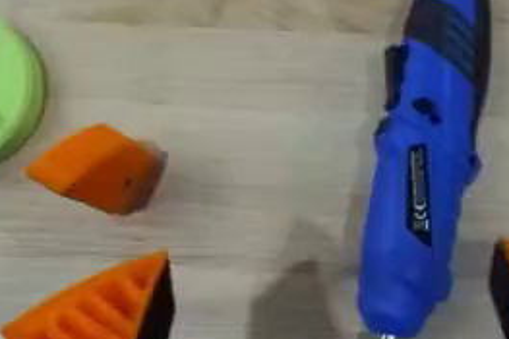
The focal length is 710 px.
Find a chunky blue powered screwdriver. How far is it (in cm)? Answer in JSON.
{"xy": [426, 175], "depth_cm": 35.1}
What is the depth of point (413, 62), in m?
0.36
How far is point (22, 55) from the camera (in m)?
0.39
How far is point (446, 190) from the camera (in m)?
0.35
